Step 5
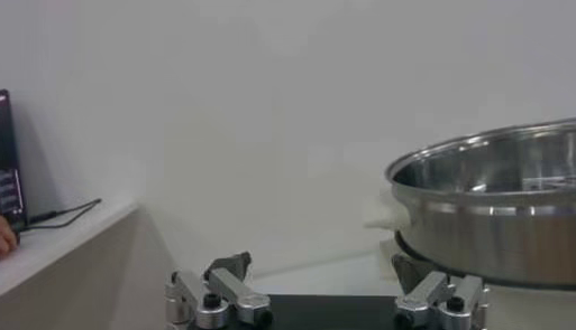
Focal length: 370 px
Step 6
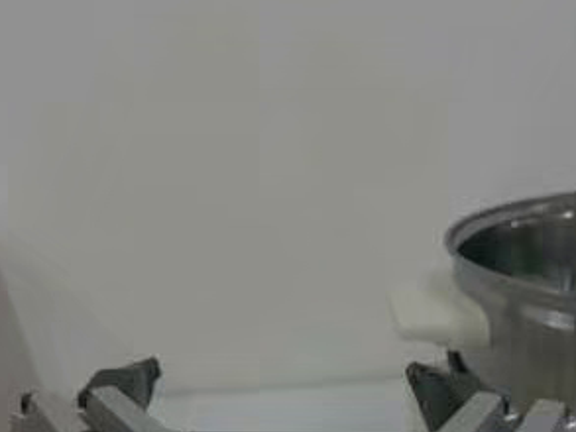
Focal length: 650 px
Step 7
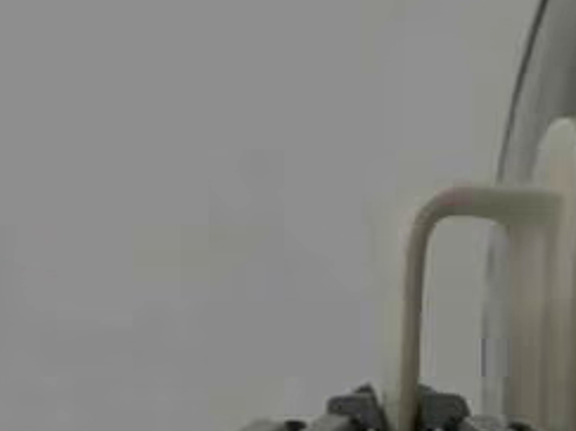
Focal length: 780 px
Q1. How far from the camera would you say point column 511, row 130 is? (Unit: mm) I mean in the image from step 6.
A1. 658

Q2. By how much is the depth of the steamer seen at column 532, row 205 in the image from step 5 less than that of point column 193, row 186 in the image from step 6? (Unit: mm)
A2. 429

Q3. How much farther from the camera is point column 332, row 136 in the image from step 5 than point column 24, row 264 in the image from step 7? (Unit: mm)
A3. 178

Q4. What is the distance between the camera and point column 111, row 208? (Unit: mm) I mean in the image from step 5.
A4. 682

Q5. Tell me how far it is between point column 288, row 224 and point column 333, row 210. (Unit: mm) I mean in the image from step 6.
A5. 49

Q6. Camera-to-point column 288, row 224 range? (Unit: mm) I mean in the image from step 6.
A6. 681

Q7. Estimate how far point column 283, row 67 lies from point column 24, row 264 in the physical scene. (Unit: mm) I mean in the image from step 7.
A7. 204

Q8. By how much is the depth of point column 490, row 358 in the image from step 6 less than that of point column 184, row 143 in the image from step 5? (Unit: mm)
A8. 375

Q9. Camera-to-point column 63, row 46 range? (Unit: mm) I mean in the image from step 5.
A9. 705

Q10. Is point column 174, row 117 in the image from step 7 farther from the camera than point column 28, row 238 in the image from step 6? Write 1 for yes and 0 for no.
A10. 0

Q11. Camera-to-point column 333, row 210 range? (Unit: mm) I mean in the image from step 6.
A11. 677

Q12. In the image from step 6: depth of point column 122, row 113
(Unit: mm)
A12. 664

